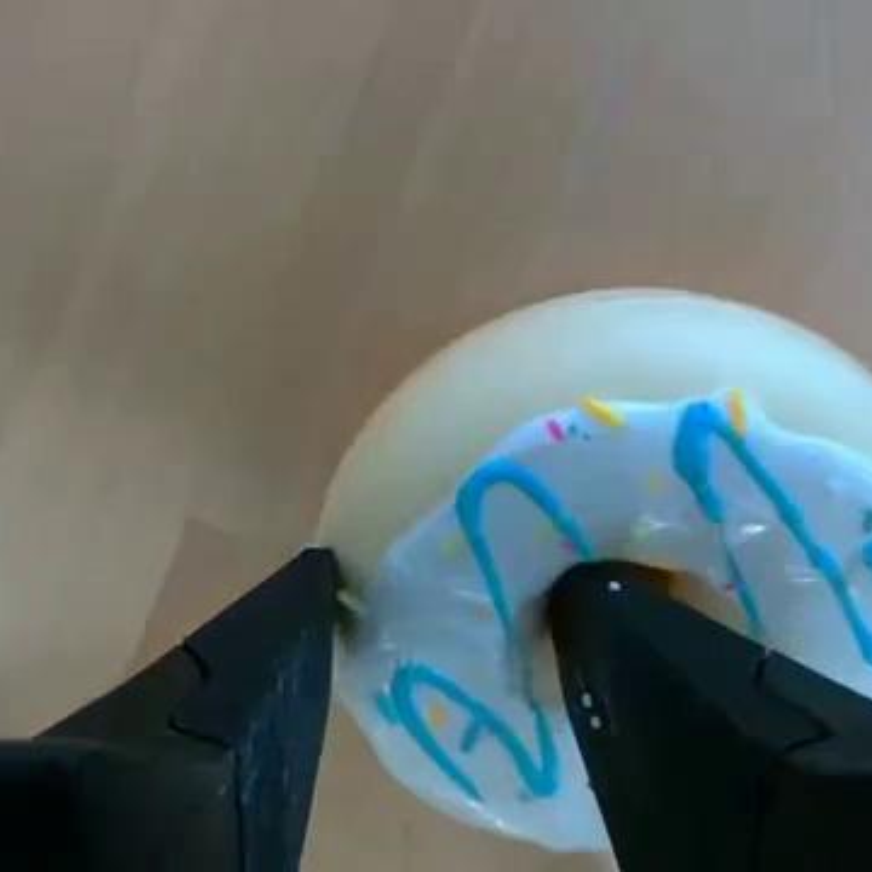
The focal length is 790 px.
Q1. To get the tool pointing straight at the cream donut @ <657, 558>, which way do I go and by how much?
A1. Right: 2.7 centimeters, up: 1.1 centimeters

